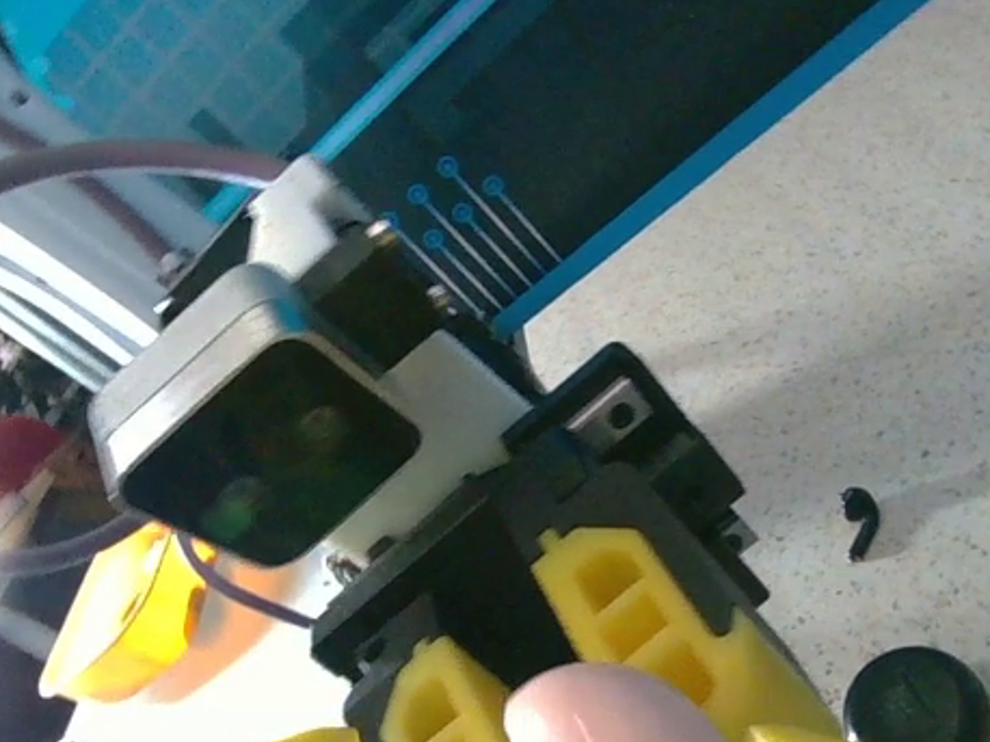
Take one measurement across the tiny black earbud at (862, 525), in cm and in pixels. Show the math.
True span ≈ 2.8 cm
Edge pixels: (858, 488), (866, 553)
Span in pixels = √((866 - 858)² + (553 - 488)²) = 65 px
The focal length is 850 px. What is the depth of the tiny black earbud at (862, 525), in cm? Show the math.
Depth = focal length · true span / span in pixels = 850 · 2.8 / 65 = 36.6 cm
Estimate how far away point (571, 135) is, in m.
0.737
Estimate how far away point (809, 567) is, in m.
0.379
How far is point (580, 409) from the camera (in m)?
0.180
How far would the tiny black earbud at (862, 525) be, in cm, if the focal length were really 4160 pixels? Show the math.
Depth = focal length · true span / span in pixels = 4160 · 2.8 / 65 = 179.2 cm
